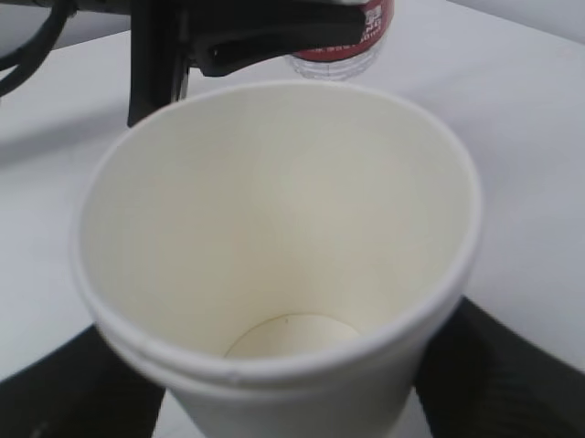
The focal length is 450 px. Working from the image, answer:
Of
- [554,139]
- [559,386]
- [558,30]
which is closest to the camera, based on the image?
[559,386]

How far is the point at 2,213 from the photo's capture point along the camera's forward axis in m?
0.320

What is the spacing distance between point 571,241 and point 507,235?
2.9 centimetres

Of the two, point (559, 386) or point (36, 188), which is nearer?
point (559, 386)

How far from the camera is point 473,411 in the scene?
3.39 inches

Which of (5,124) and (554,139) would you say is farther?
(5,124)

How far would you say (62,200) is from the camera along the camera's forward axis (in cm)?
32.3

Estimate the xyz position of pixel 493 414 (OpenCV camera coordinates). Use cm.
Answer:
(3.5, 3.7, 7.9)

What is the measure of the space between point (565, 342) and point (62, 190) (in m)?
0.326

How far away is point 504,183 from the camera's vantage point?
27.0 centimetres

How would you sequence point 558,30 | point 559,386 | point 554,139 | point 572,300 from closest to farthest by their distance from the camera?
point 559,386 → point 572,300 → point 554,139 → point 558,30

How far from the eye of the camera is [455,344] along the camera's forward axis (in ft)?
0.300

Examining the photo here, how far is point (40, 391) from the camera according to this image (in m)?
0.070

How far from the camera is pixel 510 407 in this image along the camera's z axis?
75mm

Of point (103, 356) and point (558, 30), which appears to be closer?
point (103, 356)

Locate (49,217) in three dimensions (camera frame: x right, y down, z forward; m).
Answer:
(-0.167, 0.010, 0.308)

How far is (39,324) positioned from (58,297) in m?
0.017

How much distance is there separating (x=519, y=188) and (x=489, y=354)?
212mm

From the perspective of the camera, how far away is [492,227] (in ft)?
0.795

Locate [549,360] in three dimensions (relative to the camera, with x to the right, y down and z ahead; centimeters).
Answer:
(4.3, 2.6, 7.5)

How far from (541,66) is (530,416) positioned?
1.289 ft

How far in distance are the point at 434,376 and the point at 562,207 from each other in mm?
190

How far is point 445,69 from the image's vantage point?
1.340 feet
